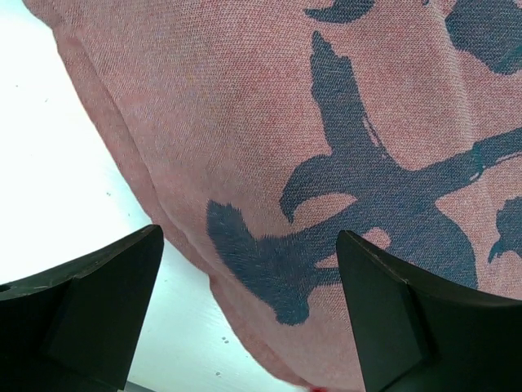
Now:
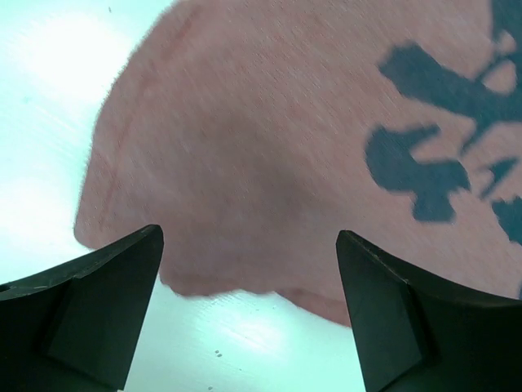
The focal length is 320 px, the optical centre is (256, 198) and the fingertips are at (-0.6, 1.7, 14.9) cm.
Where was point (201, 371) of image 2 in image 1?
[208, 357]
